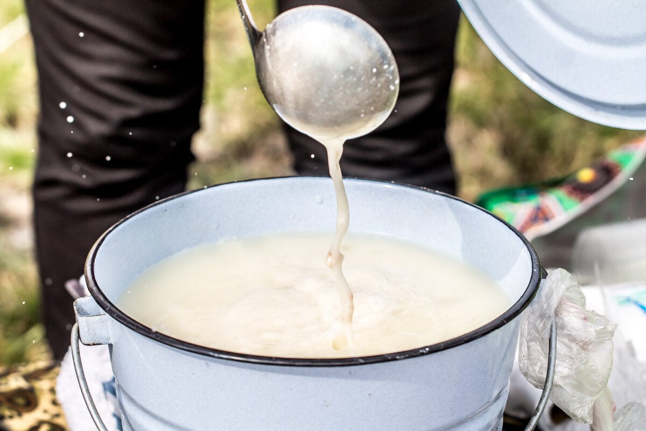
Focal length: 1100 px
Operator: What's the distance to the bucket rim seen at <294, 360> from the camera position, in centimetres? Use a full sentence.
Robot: The estimated depth of the bucket rim seen at <294, 360> from the camera is 64 cm.
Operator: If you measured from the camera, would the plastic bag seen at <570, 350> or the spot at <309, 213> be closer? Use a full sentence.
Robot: Between the plastic bag seen at <570, 350> and the spot at <309, 213>, the lens is nearest to the plastic bag seen at <570, 350>.
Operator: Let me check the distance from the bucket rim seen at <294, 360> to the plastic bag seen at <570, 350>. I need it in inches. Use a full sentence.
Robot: Measured point to point, the bucket rim seen at <294, 360> and the plastic bag seen at <570, 350> are 10 in apart.
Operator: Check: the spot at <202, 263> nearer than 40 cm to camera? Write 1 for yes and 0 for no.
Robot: 0
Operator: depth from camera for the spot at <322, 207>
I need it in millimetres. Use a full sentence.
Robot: The spot at <322, 207> appears at a camera distance of 913 mm.
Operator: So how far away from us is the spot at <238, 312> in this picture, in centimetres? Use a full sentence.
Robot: Seen from the camera, the spot at <238, 312> lies at a depth of 79 cm.
